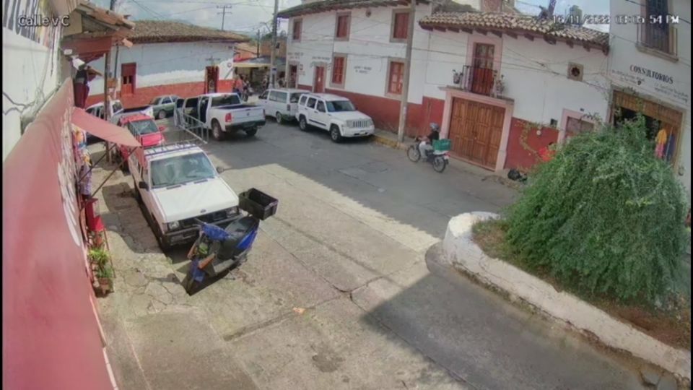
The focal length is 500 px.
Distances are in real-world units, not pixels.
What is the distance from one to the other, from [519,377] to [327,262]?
3.99 metres

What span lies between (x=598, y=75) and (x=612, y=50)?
918mm

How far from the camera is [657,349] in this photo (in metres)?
6.33

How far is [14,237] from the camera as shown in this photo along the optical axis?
1.69 m

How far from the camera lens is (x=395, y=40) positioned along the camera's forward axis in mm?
21062

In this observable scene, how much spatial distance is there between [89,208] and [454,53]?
1401 cm

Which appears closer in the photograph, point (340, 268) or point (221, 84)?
point (340, 268)

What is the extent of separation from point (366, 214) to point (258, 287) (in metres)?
4.30

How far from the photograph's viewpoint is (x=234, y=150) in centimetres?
1834

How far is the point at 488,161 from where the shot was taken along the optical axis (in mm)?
17500

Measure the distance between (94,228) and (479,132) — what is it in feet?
43.4

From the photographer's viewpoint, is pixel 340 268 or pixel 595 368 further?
pixel 340 268

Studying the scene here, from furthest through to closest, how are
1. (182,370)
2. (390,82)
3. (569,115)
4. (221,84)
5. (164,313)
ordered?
(221,84)
(390,82)
(569,115)
(164,313)
(182,370)

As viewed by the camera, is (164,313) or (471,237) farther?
(471,237)

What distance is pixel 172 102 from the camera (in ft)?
87.2

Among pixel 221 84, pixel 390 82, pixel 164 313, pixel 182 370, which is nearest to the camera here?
pixel 182 370

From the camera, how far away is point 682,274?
6730 mm

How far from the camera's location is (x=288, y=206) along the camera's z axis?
1232cm

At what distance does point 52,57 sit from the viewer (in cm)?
630

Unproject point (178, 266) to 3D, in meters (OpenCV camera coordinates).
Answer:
(-3.06, 1.30, 9.18)

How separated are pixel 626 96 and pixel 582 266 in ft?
25.6

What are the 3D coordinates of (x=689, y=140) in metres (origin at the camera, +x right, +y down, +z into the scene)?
(6.42, -1.02, 9.45)

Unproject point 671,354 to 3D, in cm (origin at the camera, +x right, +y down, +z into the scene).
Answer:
(401, 196, 622)
